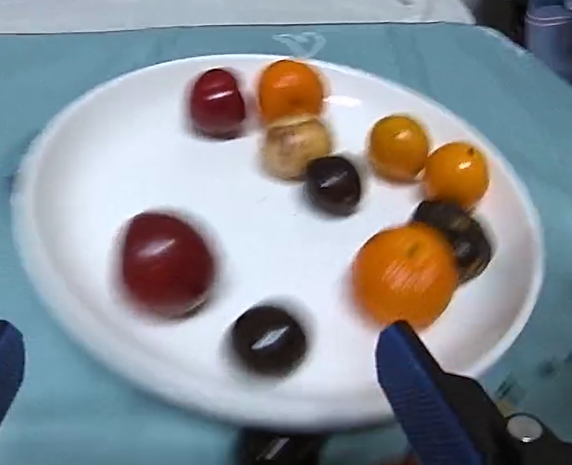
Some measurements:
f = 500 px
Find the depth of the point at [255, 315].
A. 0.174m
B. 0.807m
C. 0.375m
A
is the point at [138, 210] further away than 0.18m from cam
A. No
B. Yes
B
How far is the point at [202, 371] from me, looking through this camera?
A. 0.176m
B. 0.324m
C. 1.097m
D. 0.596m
A
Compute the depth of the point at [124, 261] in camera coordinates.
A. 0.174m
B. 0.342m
A
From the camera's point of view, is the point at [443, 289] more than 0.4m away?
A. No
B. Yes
A
